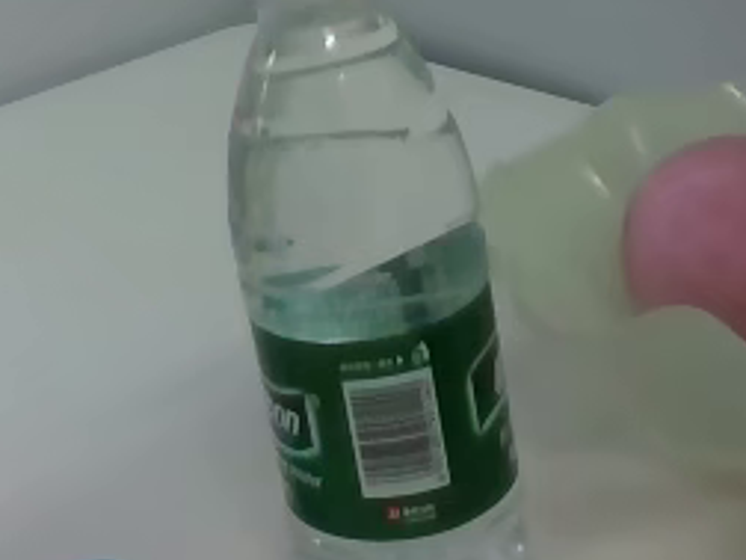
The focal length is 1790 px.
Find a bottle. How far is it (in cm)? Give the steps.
Location: (359, 250)
Edges: (242, 282), (485, 241)
Apparent size = √((485 - 242)² + (282 - 241)²) = 246 px
Real size ≈ 5.8 cm
Depth = focal length × real size / apparent size = 1790 × 5.8 / 246 = 42.2 cm
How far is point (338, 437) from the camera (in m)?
0.42
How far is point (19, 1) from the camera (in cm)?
93.1
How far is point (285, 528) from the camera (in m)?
0.50
